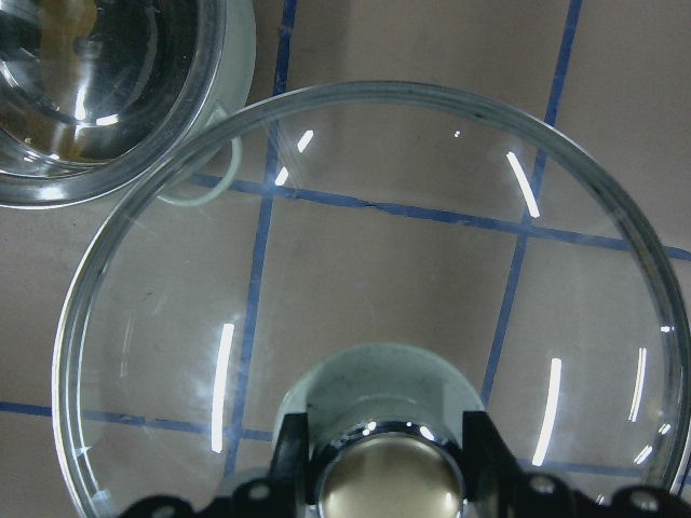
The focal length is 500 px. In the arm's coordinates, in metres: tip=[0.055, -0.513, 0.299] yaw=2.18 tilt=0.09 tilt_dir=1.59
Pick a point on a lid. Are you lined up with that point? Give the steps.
Lid: pixel (378, 281)
Going straight down, the gripper lands at: (385, 441)
Error right in the picture ~ 0.035 m
Error up in the picture ~ -0.007 m (measured in the arm's xy plane; from this camera angle, the point appears above the landing spot)
Picture right, in the arm's axes = (cos(yaw), sin(yaw)) = (cos(2.18), sin(2.18)) = (-0.572, 0.820)
Picture up, in the arm's axes = (-sin(yaw), cos(yaw)) = (-0.820, -0.572)
Move = error right * picture right + error up * picture up = 0.035 * (-0.572, 0.820) + (-0.007) * (-0.820, -0.572) = (-0.014, 0.033) m
Target = tip + move = (0.055, -0.513) + (-0.014, 0.033) = (0.041, -0.480) m
Distance to move = sqrt((-0.014)**2 + 0.033**2) = 0.036 m
Lined up (within 0.02 m)? 0.036 >= 0.02, so no
